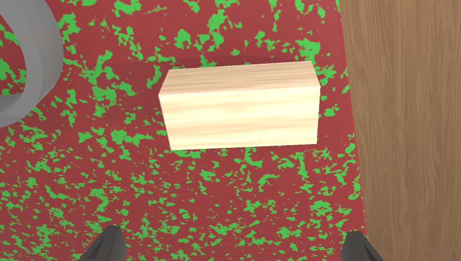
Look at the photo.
Give the lateral move that would center the gripper on the block. Answer in a sentence. Laterally, the block lies away from the gripper tips by 0.3 cm right.
How far the fingers are from the spot at pixel (102,117)? Reply in plain English. Distance from the fingertips to the spot at pixel (102,117): 12.3 cm.
what's the forward distance to the block from the fingertips along the tool axis
Answer in a sentence. To be level with the block, the gripper must still advance 6.2 cm.
